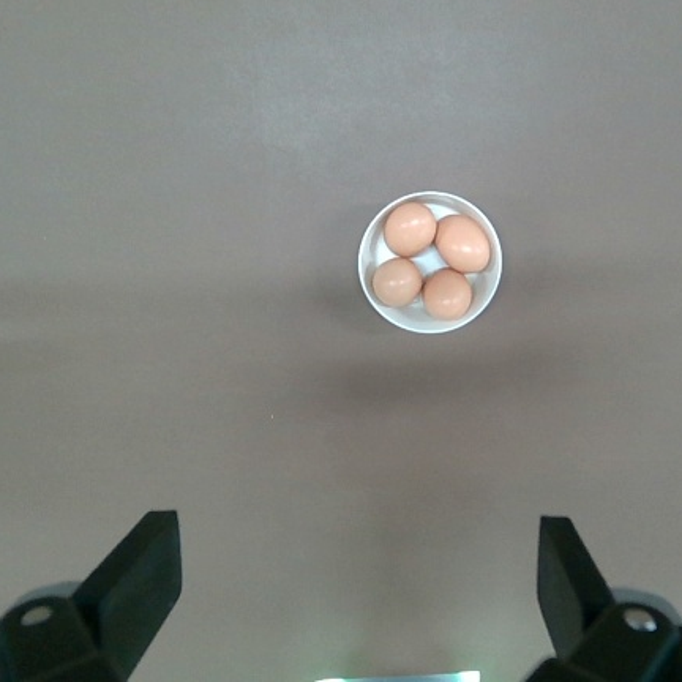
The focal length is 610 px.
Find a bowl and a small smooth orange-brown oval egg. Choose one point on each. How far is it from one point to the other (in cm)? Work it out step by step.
Bowl: pixel (412, 318), depth ≈ 52.5 cm
Small smooth orange-brown oval egg: pixel (409, 228), depth ≈ 49.9 cm
Difference in the image plane ≈ 7.4 cm
Depth difference = 52.5 − 49.9 = 2.6 cm
Straight-line distance = √(difference in the image plane² + depth difference²) = √(7.4² + 2.6²) = 7.8 cm
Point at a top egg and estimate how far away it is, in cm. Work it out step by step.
Pixel: (461, 243)
Edge pixels: (463, 215), (463, 272)
Size in the image = 272 − 215 = 57 px
True size ≈ 4.7 cm
Distance = focal length × true size / size in the image = 610 × 4.7 / 57 = 50.3 cm
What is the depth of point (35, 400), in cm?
58.3
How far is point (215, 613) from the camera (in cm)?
63.8
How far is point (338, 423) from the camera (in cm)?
59.1
